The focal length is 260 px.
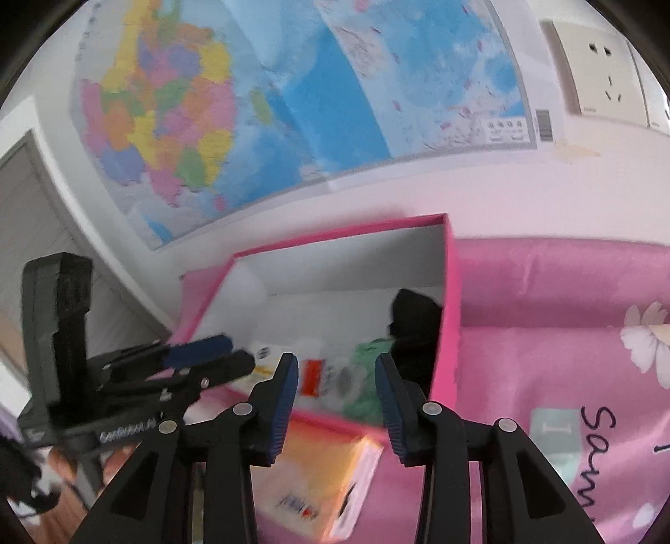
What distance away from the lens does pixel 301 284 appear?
34.9 centimetres

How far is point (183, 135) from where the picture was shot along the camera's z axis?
10.55 inches

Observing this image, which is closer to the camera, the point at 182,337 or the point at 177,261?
the point at 182,337

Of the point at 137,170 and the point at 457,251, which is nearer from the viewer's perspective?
the point at 457,251

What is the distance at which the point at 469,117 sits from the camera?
151 millimetres

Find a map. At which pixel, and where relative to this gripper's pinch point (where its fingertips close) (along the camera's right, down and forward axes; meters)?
[292, 105], offset (-0.043, -0.221, 0.070)

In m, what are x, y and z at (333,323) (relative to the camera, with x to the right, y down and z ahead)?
(-0.003, 0.033, 0.304)

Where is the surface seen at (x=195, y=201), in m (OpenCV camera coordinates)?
(-0.240, -0.159, 0.373)

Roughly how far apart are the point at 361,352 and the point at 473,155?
0.645ft

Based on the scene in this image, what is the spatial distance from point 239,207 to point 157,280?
76.1 cm

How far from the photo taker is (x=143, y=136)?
28.9 cm

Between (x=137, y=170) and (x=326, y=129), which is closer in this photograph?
(x=326, y=129)

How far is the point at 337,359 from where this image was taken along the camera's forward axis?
0.222m

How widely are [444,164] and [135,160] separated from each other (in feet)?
1.789

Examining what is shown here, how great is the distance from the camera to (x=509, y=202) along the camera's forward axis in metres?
0.189

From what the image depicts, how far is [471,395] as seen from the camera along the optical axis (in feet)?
0.609

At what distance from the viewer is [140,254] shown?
736mm

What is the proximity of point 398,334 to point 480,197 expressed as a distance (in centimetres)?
15.2

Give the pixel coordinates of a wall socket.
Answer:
[602, 70]
